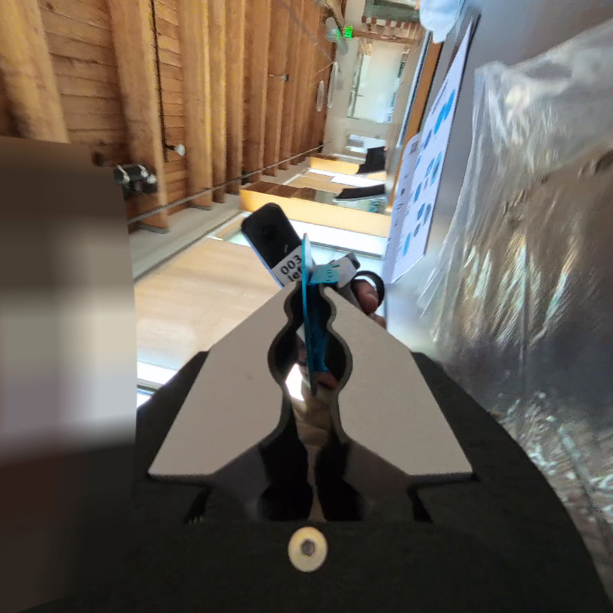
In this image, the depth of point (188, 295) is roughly 3.11 metres.
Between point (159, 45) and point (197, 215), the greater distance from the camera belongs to point (197, 215).
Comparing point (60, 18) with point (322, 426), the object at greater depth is point (60, 18).
